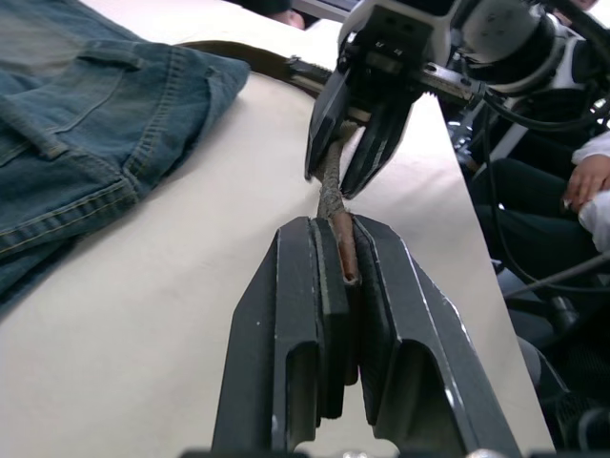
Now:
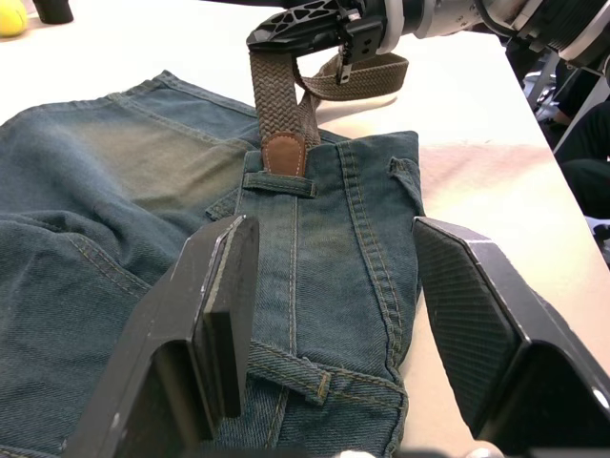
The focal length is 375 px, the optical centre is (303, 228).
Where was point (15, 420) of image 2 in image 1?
out of view
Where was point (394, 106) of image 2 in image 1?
hidden
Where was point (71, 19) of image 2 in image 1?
out of view
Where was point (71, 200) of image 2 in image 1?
out of view
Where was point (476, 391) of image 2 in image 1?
on the gripper
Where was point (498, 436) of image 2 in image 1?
on the gripper
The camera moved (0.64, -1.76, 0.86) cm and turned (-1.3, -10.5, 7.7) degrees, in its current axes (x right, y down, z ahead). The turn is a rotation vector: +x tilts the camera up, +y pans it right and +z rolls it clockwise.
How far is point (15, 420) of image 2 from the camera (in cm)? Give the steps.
Match in image 1: out of view, so can't triangulate
Estimated depth ≈ 15.9 cm
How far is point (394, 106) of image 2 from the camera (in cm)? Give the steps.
Match in image 1: hidden, so can't triangulate
Estimated depth ≈ 42.4 cm
